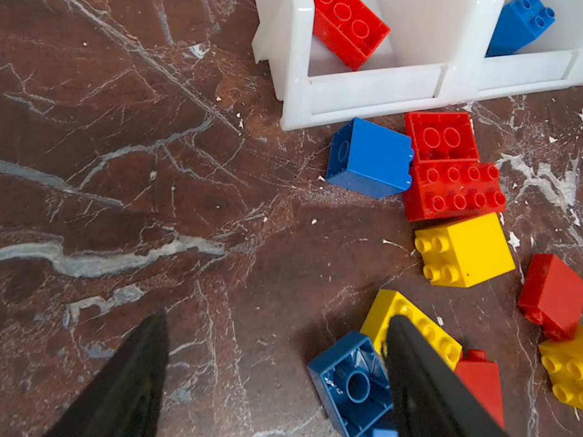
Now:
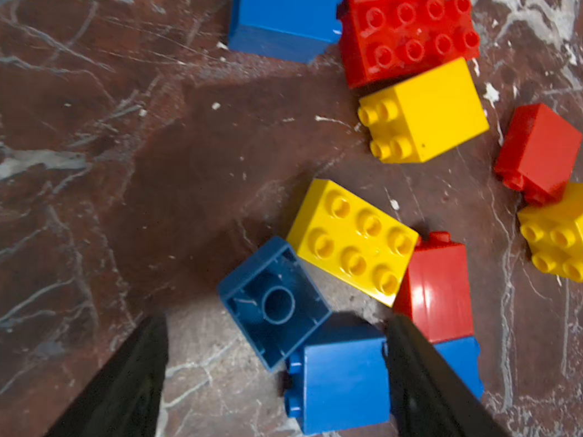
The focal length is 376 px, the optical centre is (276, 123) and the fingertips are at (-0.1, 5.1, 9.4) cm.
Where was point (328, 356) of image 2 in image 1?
out of view
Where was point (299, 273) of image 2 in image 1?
[374, 363]
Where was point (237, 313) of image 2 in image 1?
[328, 387]
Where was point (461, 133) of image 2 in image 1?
[495, 269]
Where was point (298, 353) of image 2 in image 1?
[368, 434]
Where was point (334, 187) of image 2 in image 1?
[400, 297]
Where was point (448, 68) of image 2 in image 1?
[485, 218]
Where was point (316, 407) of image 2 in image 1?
out of view
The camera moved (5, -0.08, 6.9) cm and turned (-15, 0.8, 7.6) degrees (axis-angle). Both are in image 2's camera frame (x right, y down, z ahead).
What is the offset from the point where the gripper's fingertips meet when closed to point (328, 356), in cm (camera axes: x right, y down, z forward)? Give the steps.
Match in image 1: out of view, so can't triangulate
Depth ≈ 15.4 cm
Right of the camera ≈ 2.1 cm
Down from the camera ≈ 9.0 cm
Offset = (right, down, depth) - fingertips = (2.1, 9.0, 15.4) - (-0.1, 5.1, 9.4) = (2.2, 3.9, 6.0) cm
Is that point where the fingertips would close? no
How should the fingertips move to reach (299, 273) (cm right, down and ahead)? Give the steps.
Match in image 1: (374, 363)
Lens distortion: small
Corrected for the turn = (374, 363) rotated by (15, -0.8, -7.6) degrees = (379, 229)
Parallax in x = 379 - 299 = 80 px
Pixels from centre = 379 - 276 = 103 px
Depth = (focal length * move right - pixels from centre * move ahead) / parallax = (376 * 5 - 103 * 6.9) / 80 = (1880 - 710.7) / 80 = 1169.3 / 80 = 14.6 cm
Right of the camera ≈ 0.9 cm
Down from the camera ≈ 5.5 cm
Offset = (right, down, depth) - fingertips = (0.9, 5.5, 14.6) - (-0.1, 5.1, 9.4) = (1.0, 0.4, 5.2) cm
Is that point where the fingertips would close? no
